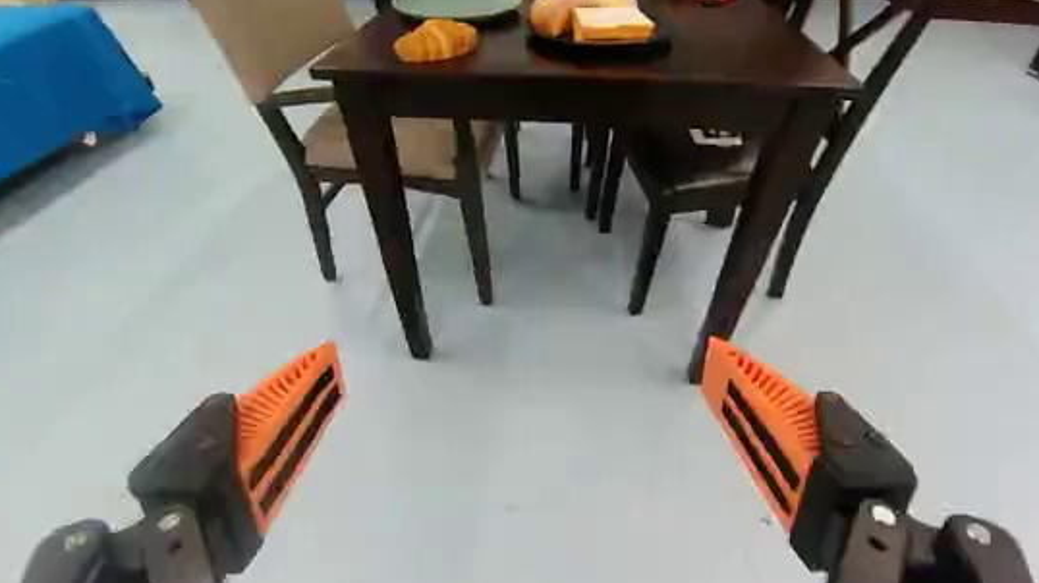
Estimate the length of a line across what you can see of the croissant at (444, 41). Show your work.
Real span ≈ 12.7 cm
Opposite edges: (394, 41), (477, 41)
Apparent span = 477 − 394 = 83 px
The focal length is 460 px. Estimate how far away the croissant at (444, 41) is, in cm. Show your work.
Distance from the camera = focal length × real span / apparent span = 460 × 12.7 / 83 = 70.4 cm
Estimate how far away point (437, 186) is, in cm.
104.1
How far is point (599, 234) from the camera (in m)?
1.506
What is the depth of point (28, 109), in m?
1.700
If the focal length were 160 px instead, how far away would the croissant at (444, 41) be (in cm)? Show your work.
Distance from the camera = focal length × real span / apparent span = 160 × 12.7 / 83 = 24.5 cm
